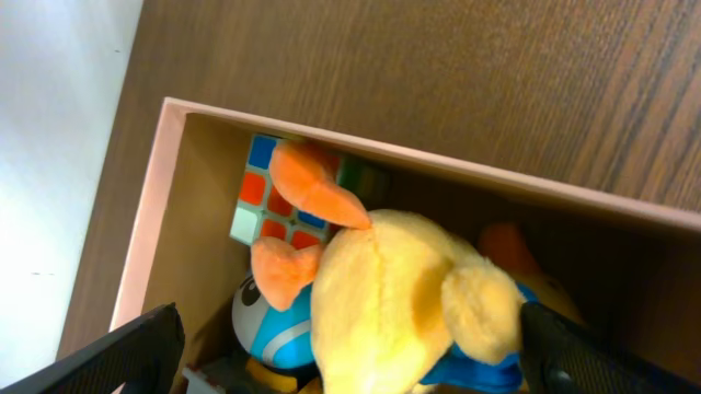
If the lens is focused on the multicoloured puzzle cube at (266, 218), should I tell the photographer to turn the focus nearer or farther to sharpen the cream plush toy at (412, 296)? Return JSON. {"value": "nearer"}
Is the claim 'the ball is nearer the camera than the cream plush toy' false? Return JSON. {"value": "yes"}
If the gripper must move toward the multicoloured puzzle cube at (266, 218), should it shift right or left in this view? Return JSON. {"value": "left"}
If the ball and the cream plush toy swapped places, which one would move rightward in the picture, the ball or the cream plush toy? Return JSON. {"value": "the ball"}
